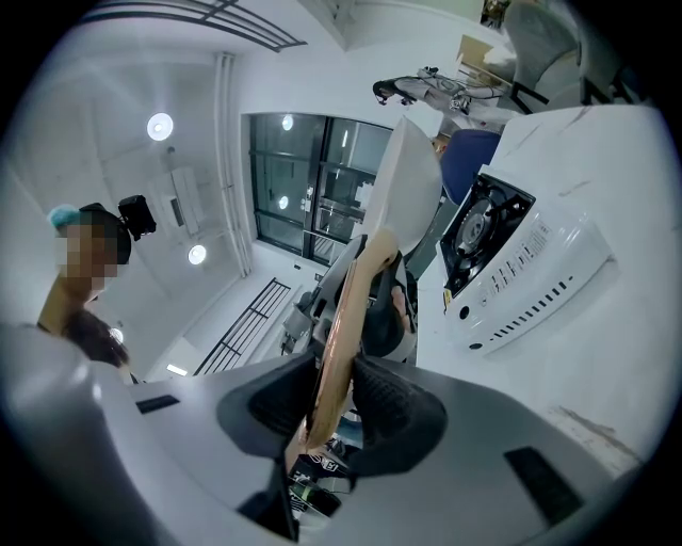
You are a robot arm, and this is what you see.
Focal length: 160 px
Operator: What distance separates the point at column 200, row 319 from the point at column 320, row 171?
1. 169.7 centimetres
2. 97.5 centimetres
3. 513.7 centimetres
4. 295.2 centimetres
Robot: 3. 513.7 centimetres
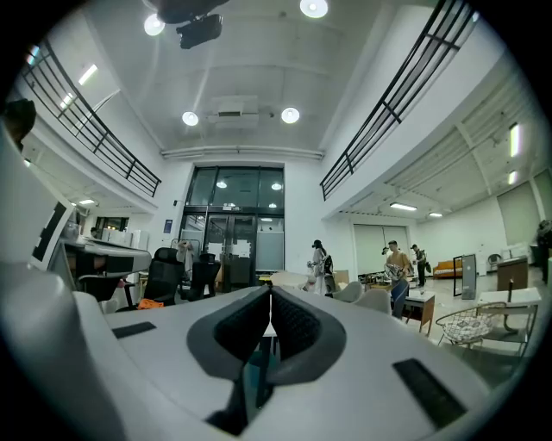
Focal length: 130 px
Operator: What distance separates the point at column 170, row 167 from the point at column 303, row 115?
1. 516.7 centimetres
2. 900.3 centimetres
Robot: 1. 516.7 centimetres
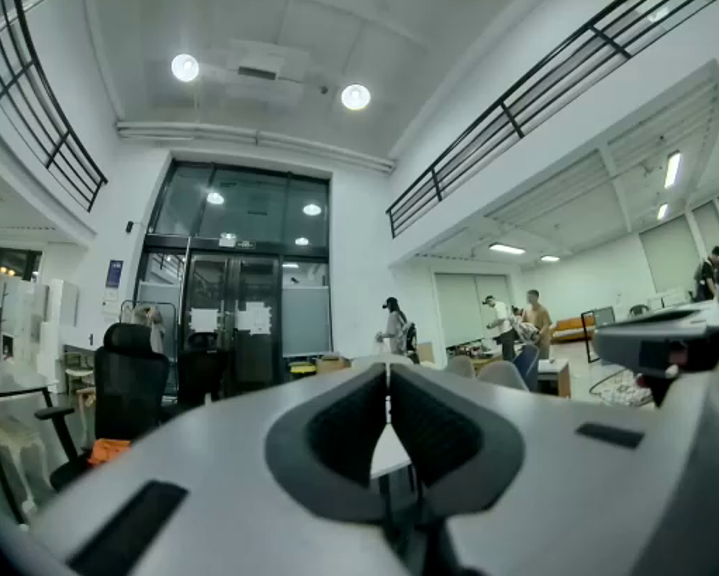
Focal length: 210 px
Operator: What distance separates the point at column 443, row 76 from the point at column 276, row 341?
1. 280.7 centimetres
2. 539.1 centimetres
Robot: 2. 539.1 centimetres
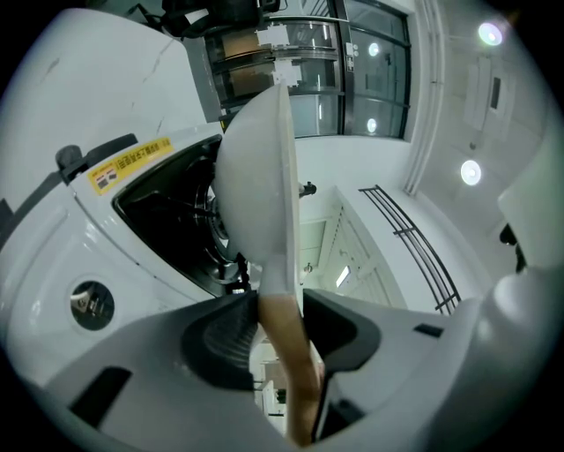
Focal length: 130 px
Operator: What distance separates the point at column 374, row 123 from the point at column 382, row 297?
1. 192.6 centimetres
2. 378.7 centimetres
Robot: 2. 378.7 centimetres
